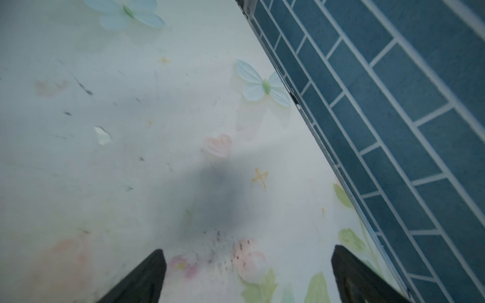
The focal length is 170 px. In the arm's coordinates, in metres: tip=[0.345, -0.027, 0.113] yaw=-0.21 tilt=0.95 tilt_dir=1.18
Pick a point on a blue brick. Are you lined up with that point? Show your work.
Blue brick: at (411, 87)
Going straight down, the gripper lands at: (221, 250)
Gap right in the picture ≈ 0.207 m
Gap up in the picture ≈ 0.168 m
Picture right, in the arm's axes = (cos(yaw), sin(yaw)) = (cos(-0.21), sin(-0.21)) = (0.978, -0.208)
Picture up, in the arm's axes = (-sin(yaw), cos(yaw)) = (0.208, 0.978)
Move = gap right * picture right + gap up * picture up = 0.207 * (0.978, -0.208) + 0.168 * (0.208, 0.978) = (0.237, 0.121) m
Goal = tip + move = (0.345, -0.027) + (0.237, 0.121) = (0.582, 0.094) m
Length of the move = sqrt(0.237^2 + 0.121^2) = 0.266 m
Lined up (within 0.02 m)? 0.266 >= 0.02, so no
